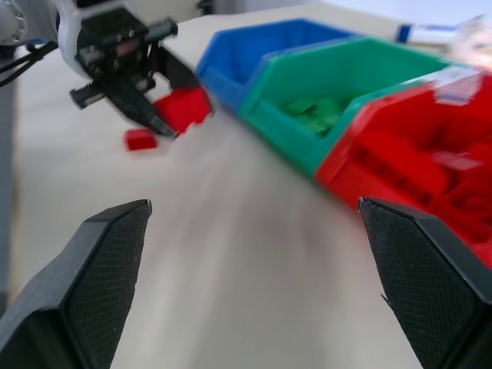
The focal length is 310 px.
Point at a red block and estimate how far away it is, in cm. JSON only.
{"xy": [187, 107], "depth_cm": 21.2}
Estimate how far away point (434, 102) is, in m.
0.24
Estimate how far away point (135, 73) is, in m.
0.24
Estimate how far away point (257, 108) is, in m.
0.30
